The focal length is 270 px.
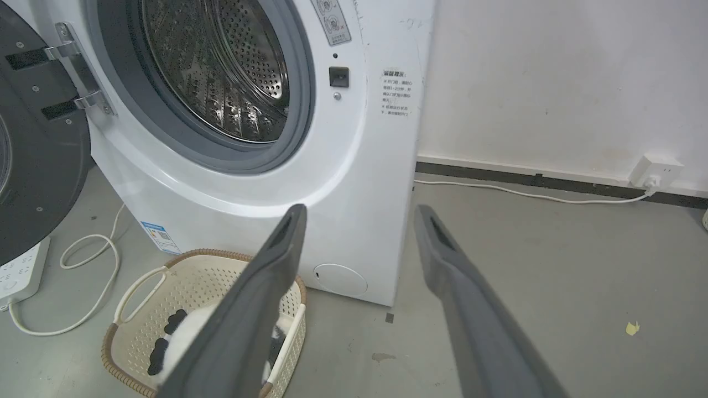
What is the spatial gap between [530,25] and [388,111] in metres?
0.606

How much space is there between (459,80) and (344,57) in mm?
583

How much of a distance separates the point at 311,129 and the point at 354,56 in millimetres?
112

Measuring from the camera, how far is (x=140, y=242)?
0.764 metres

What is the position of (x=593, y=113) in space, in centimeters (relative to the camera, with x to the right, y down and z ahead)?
(65.0, -22.4, 70.6)

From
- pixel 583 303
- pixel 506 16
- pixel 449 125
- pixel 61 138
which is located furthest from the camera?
pixel 449 125

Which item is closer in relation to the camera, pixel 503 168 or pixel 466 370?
pixel 466 370

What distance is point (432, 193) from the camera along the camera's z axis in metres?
0.884

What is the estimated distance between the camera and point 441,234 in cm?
9.5

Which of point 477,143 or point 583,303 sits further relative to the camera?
point 477,143

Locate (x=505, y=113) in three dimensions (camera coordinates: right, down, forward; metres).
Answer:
(0.441, -0.239, 0.772)

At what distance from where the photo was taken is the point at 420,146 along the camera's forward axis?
91.6 centimetres

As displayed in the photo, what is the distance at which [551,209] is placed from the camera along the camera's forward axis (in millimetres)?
797

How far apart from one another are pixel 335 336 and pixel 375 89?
490 millimetres

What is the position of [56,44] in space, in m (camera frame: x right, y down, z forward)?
(-0.438, -0.224, 0.371)

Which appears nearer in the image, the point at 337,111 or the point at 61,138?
the point at 337,111

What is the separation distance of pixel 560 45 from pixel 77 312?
1.330 metres

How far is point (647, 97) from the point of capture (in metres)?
0.648

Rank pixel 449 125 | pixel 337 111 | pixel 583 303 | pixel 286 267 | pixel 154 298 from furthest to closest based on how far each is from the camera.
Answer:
pixel 449 125, pixel 583 303, pixel 154 298, pixel 337 111, pixel 286 267

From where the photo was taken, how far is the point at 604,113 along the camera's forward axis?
699mm

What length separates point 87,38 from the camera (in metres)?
0.367

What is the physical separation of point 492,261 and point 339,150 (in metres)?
0.533

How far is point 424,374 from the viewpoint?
496 mm
